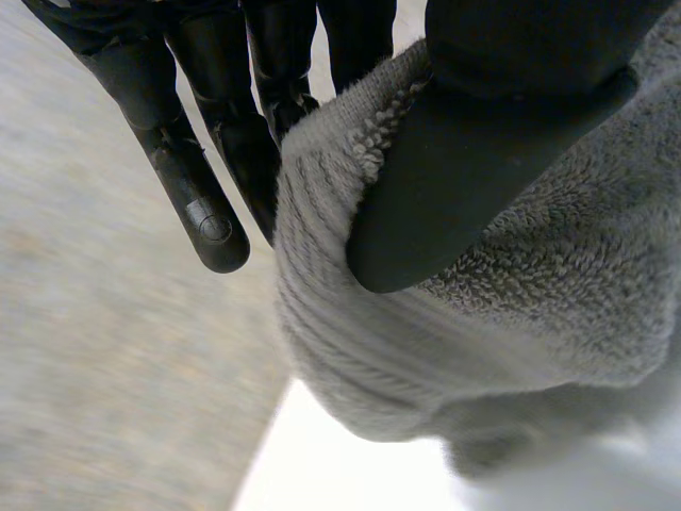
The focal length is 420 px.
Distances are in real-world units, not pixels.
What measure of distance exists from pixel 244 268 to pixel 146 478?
1.023 feet

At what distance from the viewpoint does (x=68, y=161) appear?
0.548 m

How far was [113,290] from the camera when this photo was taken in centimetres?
55.8

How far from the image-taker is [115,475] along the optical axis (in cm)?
54.1

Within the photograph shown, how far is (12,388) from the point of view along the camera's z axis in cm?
50.5

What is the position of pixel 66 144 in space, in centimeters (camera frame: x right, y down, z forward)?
(-36.4, -15.2, 54.8)

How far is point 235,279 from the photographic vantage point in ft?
2.048

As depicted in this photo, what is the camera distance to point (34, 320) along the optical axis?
51.9cm

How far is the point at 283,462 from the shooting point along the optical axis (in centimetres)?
54.6

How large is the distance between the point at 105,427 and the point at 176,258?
0.784ft

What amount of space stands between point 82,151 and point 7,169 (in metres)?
0.086

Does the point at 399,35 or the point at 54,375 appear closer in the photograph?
the point at 54,375

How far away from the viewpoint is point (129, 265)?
56.8 centimetres

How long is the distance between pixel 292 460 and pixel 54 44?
2.073 feet

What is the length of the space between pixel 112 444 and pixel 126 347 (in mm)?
125

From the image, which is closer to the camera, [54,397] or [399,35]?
[54,397]

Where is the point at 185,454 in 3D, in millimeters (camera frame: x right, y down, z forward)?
(-217, 271, 577)

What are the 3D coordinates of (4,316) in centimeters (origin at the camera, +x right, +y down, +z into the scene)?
(-41.3, 7.1, 50.7)

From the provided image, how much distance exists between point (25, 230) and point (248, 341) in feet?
1.056

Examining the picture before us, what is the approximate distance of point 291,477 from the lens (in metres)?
0.516
